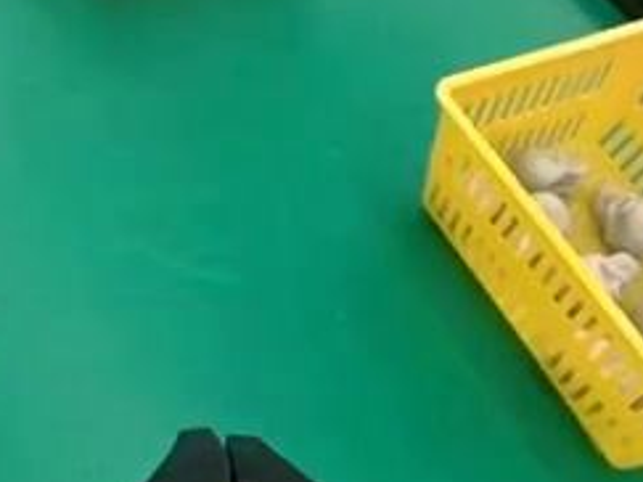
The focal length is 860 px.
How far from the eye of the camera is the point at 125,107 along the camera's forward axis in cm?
35.6

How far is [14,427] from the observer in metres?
0.261

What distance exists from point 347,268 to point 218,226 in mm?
52

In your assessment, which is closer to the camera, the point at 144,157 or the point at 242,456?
the point at 242,456

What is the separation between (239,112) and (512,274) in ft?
0.421

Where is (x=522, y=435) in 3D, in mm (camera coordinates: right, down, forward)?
(68, 69, 315)

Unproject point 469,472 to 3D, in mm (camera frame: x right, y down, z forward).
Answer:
(49, 79, 300)

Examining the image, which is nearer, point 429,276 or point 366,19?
point 429,276

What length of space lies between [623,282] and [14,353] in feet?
0.759

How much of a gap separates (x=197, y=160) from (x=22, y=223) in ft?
0.253

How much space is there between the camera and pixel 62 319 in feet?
0.950

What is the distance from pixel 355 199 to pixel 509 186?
0.210 ft

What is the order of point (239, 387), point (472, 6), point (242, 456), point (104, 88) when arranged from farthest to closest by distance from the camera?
1. point (472, 6)
2. point (104, 88)
3. point (239, 387)
4. point (242, 456)

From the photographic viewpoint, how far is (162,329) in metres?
0.299

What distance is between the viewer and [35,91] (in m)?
0.348

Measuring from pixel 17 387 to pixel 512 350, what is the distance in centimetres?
18.2

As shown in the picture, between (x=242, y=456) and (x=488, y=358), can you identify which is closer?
(x=242, y=456)

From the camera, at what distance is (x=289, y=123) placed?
1.231ft

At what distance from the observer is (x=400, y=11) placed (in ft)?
1.432

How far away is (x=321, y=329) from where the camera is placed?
1.044 ft

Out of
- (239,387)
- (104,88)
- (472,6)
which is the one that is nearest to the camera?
(239,387)

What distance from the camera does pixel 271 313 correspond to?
0.316 meters

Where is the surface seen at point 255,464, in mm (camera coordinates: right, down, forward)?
(-7, 25, 93)
